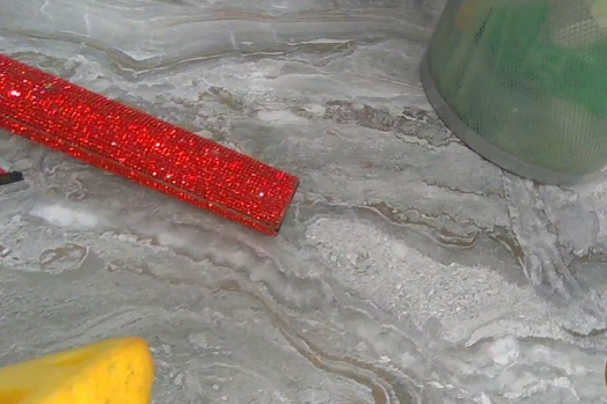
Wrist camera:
The glittery red stick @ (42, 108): lateral and vertical shift needed to align the TCP?
(A) 0.180 meters right, then 0.007 meters up
(B) 0.180 meters left, then 0.007 meters up
=> (B) 0.180 meters left, then 0.007 meters up
i need the depth for the glittery red stick
(A) 0.143 meters
(B) 0.242 meters
(C) 0.412 meters
=> (B) 0.242 meters
